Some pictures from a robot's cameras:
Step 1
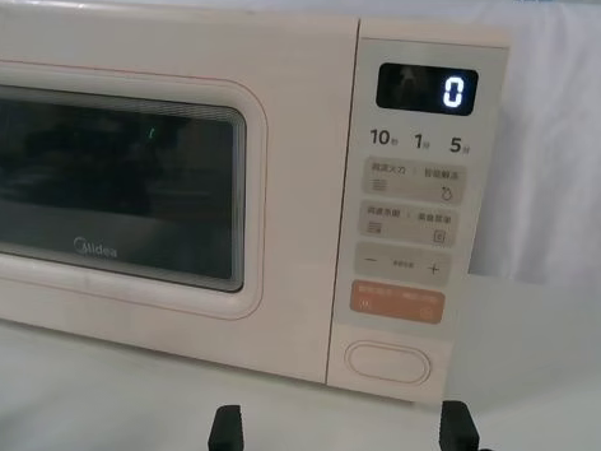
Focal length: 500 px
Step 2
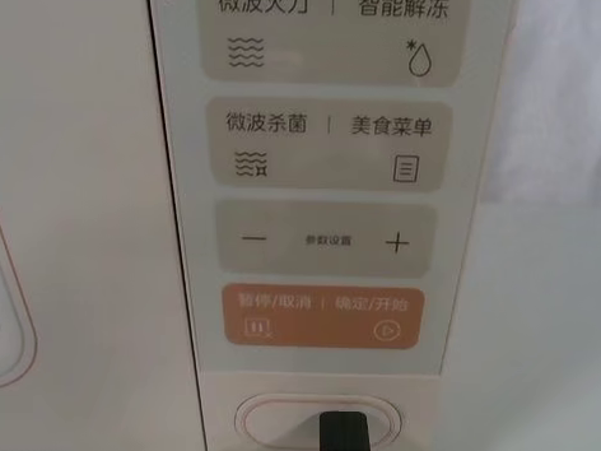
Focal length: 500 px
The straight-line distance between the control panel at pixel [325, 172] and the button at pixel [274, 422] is 9.4 cm.
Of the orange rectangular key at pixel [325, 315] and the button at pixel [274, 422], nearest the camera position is the orange rectangular key.
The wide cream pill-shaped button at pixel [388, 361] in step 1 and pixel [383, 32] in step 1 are 20.3 cm apart.
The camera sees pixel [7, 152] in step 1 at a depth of 35.7 cm.
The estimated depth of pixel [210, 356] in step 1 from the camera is 36.8 cm.
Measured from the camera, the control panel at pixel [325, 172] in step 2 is 12.6 cm away.
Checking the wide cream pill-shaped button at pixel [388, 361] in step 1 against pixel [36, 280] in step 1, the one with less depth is the wide cream pill-shaped button at pixel [388, 361] in step 1.
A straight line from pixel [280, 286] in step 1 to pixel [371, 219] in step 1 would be 7.7 cm long.
